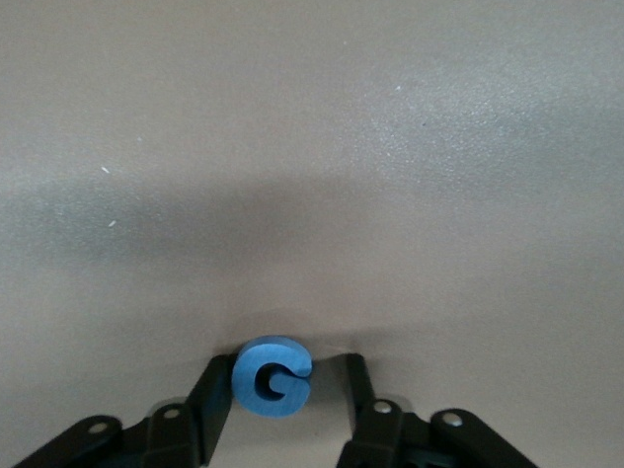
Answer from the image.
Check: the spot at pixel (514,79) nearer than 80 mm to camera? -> no
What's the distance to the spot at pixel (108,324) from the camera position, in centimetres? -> The depth is 15.0 cm.
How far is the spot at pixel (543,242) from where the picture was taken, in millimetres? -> Roughly 147 mm.
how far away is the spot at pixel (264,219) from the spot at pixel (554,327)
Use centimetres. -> About 12.3 cm.
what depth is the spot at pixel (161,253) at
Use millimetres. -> Its depth is about 146 mm.
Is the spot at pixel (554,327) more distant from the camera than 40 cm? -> no
